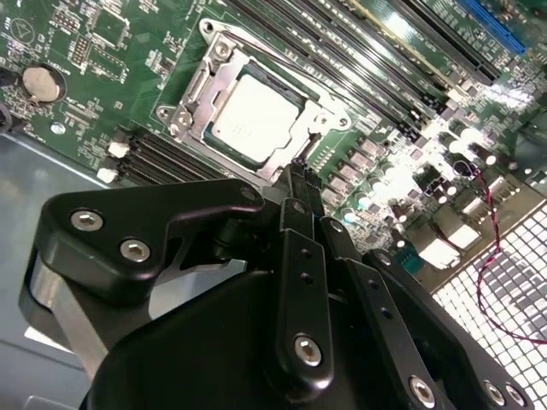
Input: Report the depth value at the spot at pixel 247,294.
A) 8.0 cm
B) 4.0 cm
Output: A
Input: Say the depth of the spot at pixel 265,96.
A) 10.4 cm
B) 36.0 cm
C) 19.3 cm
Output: C
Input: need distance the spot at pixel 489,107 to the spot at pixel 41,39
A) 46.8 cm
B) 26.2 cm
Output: B
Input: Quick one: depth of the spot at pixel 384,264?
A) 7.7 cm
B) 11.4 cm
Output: B
